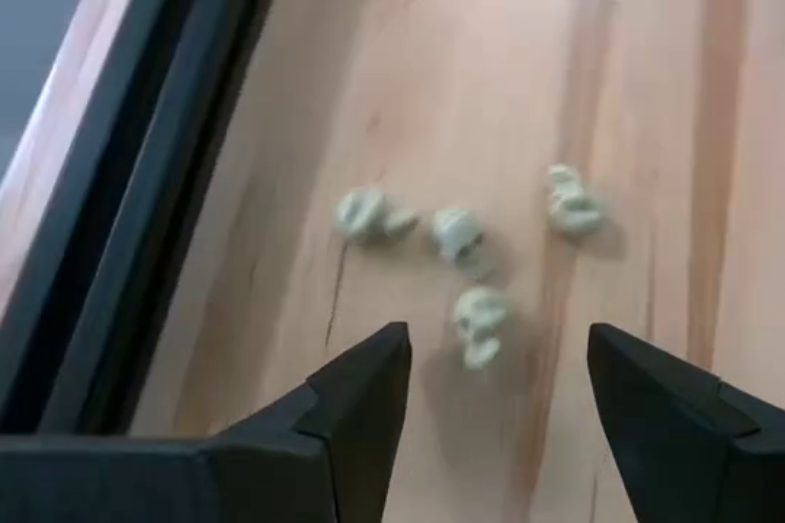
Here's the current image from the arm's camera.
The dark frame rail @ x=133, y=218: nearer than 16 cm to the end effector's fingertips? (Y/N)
Y
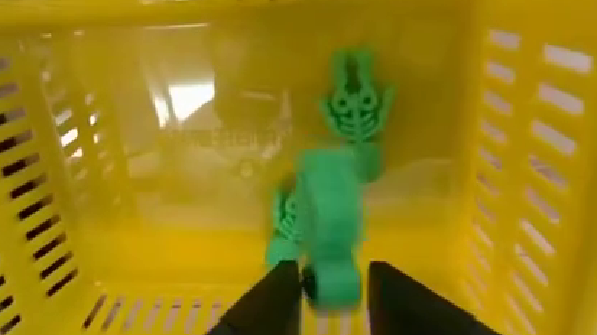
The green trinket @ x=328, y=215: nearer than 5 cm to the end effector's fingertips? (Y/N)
Y
